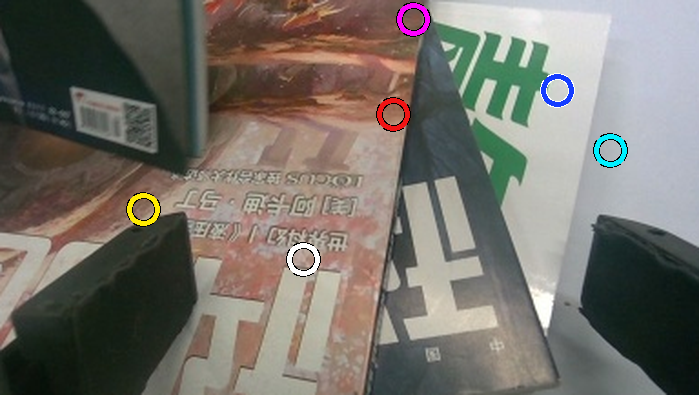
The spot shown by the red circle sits 114 millimeters from the camera.
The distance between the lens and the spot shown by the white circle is 95 millimeters.
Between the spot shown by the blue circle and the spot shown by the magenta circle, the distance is 53 millimeters.
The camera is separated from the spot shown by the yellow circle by 113 millimeters.
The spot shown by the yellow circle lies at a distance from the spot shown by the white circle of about 53 millimeters.
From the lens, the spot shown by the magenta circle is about 136 millimeters away.
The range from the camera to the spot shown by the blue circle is 125 millimeters.
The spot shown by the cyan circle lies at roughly 130 millimeters from the camera.
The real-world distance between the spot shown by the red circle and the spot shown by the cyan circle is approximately 76 millimeters.
